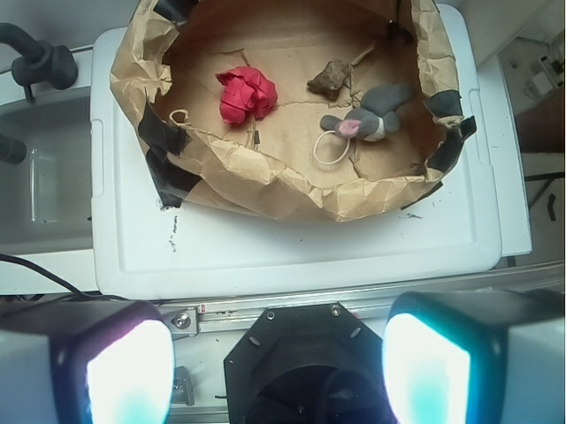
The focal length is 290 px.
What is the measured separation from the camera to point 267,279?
0.289 meters

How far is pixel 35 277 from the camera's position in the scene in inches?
11.78

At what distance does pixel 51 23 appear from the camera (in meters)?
0.289

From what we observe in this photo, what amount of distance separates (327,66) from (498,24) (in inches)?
6.67

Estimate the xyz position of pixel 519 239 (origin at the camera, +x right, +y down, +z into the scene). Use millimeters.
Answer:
(262, 25, 284)

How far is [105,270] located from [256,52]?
278mm

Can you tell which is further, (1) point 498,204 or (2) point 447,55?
(1) point 498,204

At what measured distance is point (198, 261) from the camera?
0.960ft

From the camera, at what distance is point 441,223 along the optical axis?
28.8 centimetres

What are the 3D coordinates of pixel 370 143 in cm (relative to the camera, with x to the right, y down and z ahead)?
(10.2, -7.3, 28.9)

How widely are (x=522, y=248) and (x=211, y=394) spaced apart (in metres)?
0.353

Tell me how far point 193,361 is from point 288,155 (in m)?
0.229

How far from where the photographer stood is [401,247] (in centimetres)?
28.8

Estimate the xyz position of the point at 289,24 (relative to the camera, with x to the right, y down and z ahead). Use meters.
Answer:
(0.022, -0.203, 0.299)

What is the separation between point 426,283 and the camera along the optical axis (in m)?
0.285

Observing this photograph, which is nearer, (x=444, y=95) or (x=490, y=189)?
(x=444, y=95)

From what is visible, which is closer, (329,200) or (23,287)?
(329,200)

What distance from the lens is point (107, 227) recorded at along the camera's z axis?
0.970 feet

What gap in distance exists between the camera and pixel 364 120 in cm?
25.7

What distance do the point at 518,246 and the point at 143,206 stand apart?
39.2 centimetres

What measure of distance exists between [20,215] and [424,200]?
17.19 inches
